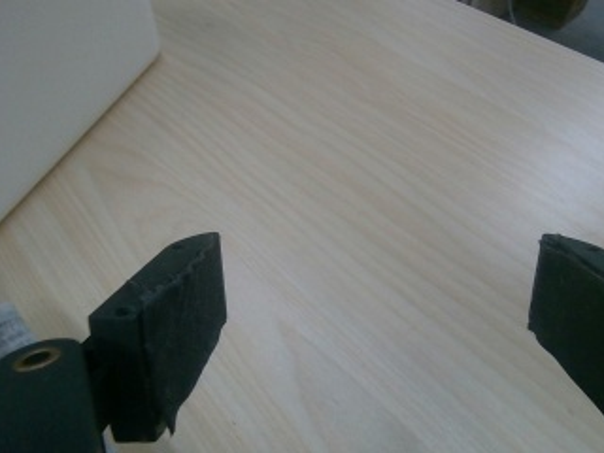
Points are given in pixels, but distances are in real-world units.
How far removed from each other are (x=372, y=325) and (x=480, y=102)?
7.73 inches

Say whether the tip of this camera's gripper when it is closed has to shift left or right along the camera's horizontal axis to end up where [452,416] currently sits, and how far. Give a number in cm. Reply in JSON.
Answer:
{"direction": "right", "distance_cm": 4.3}

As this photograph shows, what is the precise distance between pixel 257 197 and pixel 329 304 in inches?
3.11

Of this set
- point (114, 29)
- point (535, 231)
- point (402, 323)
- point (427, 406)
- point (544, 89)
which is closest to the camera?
point (427, 406)

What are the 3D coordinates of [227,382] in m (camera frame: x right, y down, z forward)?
(-0.031, 0.066, 0.177)

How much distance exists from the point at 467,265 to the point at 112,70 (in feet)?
0.821

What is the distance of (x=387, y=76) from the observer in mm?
310

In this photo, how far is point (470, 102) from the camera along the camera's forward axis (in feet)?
0.952

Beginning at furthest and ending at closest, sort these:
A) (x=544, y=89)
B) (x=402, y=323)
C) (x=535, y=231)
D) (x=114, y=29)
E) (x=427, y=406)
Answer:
1. (x=544, y=89)
2. (x=114, y=29)
3. (x=535, y=231)
4. (x=402, y=323)
5. (x=427, y=406)

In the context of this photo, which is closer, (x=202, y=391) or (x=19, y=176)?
(x=202, y=391)

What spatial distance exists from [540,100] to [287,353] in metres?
0.261

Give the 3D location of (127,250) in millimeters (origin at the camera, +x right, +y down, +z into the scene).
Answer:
(-89, 12, 221)

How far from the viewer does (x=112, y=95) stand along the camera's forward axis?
28.4 centimetres

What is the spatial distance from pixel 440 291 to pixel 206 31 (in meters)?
0.293

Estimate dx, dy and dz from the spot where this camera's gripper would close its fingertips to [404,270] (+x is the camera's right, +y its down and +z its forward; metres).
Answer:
(0.034, 0.016, 0.095)

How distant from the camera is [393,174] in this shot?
248 mm

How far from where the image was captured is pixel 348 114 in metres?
0.284

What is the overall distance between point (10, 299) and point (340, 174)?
0.587ft

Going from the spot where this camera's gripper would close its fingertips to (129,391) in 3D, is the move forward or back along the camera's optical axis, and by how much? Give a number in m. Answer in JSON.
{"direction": "back", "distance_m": 0.047}

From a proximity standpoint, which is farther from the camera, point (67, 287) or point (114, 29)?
point (114, 29)

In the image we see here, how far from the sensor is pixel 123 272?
21.2cm

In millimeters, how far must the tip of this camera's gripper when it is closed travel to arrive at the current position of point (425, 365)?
93

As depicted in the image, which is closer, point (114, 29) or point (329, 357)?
point (329, 357)

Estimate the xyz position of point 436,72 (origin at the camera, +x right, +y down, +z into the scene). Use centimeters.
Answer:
(10.6, -12.1, 31.3)

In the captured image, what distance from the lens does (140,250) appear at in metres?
0.220

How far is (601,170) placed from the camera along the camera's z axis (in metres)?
0.245

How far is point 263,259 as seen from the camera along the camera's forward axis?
8.42 inches
